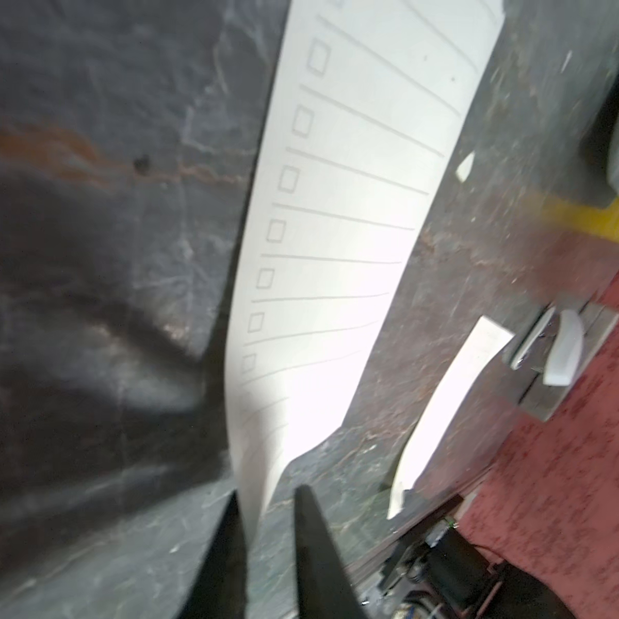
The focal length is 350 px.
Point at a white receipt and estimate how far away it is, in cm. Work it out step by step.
Pixel: (487, 340)
Endpoints: (390, 491), (497, 324)
Apparent span = √((497 - 390)² + (491 - 324)²) = 198 px
True span ≈ 12.3 cm
Depth = focal length × true span / apparent span = 350 × 12.3 / 198 = 21.7 cm
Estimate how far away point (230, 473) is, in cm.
10.7
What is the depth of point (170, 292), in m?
0.066
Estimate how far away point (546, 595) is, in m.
0.342
